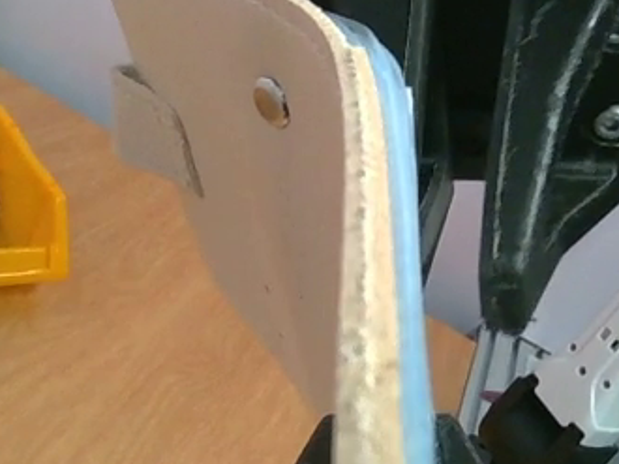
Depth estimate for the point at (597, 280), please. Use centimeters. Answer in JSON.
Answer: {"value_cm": 80.0}
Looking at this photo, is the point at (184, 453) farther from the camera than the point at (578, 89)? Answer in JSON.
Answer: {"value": true}
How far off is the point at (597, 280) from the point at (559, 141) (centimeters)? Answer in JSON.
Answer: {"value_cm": 75.2}
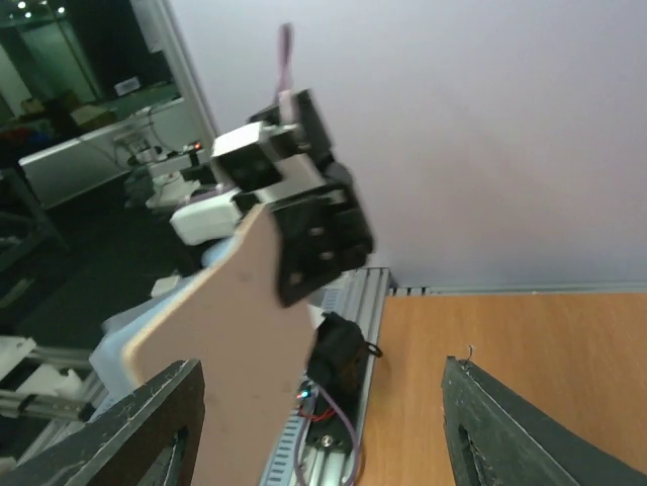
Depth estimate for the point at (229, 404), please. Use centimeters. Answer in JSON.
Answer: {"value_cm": 18.5}
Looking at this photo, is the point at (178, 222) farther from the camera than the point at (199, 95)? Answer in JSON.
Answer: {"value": false}
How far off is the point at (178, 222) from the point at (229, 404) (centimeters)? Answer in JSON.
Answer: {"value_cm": 41.3}
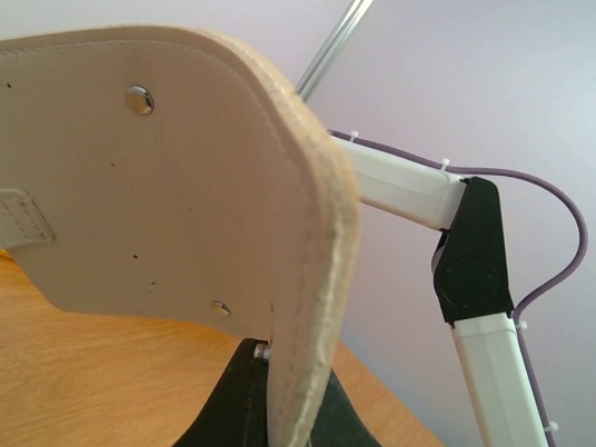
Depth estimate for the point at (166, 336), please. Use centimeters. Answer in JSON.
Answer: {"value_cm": 54.0}
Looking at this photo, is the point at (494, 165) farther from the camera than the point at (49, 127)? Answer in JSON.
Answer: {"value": true}
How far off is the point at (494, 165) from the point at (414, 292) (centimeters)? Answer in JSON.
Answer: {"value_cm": 27.2}
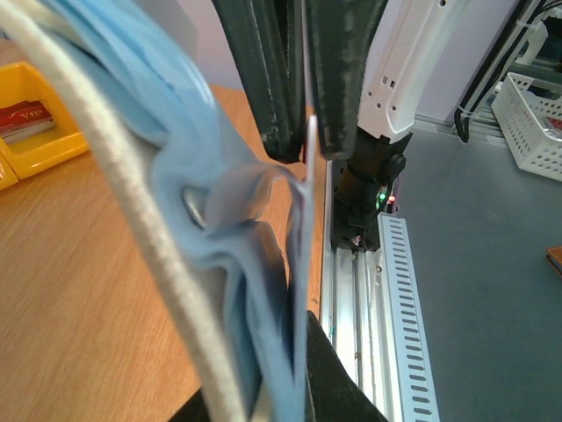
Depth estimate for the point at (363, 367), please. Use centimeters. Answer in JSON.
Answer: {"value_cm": 37.7}
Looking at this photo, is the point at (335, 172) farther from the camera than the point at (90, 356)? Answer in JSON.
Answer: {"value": true}
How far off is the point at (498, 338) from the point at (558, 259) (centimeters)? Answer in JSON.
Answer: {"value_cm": 19.1}
